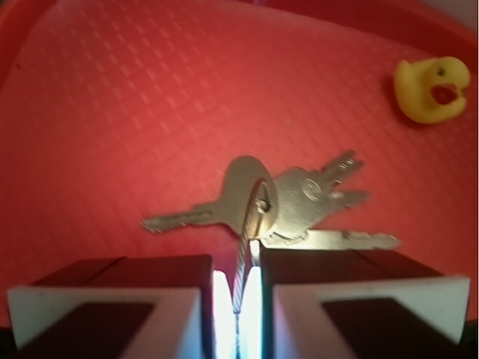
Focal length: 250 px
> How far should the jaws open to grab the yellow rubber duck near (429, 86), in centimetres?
2.8 cm
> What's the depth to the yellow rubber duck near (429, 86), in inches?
3.7 in
